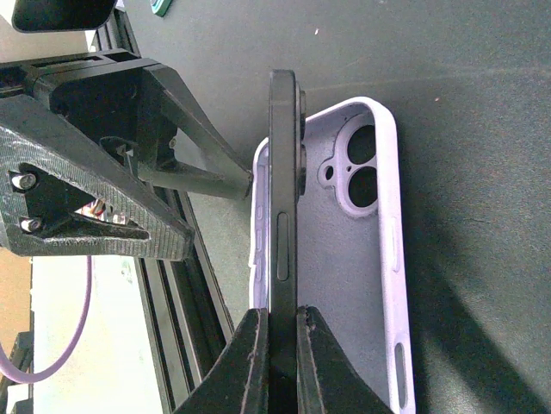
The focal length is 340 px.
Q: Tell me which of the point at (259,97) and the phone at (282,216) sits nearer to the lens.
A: The phone at (282,216)
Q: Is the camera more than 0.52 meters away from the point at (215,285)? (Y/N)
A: N
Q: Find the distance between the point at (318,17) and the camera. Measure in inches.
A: 6.5 inches
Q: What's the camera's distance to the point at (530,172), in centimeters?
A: 9.4 centimeters
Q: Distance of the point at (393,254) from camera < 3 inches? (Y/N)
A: N
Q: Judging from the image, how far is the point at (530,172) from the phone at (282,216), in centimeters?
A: 7.1 centimeters
